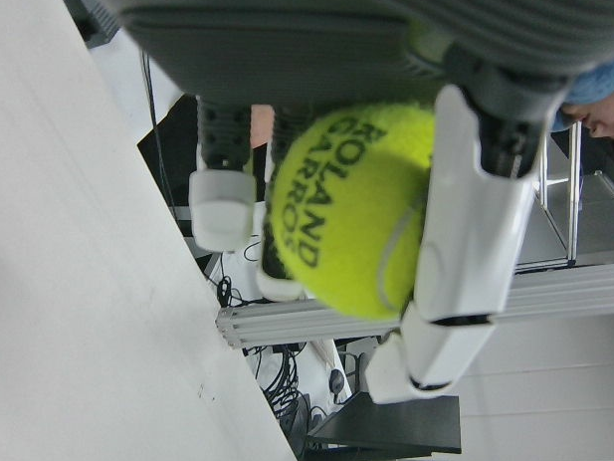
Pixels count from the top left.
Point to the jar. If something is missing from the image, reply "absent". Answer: absent
